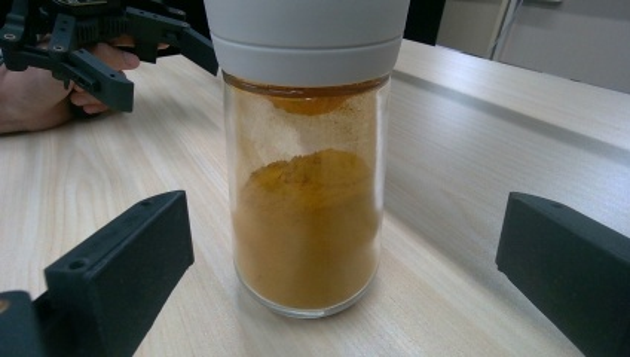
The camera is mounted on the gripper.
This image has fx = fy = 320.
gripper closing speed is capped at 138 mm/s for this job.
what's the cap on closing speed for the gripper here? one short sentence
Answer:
the closing speed is capped at 138 mm/s.
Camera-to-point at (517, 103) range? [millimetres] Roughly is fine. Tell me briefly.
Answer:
About 382 mm from the camera.
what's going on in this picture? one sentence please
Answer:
a clear jar with a white lid and yellow-orange powder inside stands on a light wood-look table between two black gripper jaws, with a hand and some black hardware in the back left.
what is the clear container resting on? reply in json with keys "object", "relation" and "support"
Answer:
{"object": "clear container", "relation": "on", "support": "light wood-look table"}
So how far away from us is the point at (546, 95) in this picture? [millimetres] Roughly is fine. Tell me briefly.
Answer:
Approximately 404 mm.
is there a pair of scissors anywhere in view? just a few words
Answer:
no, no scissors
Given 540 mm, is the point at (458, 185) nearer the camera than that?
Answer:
Yep.
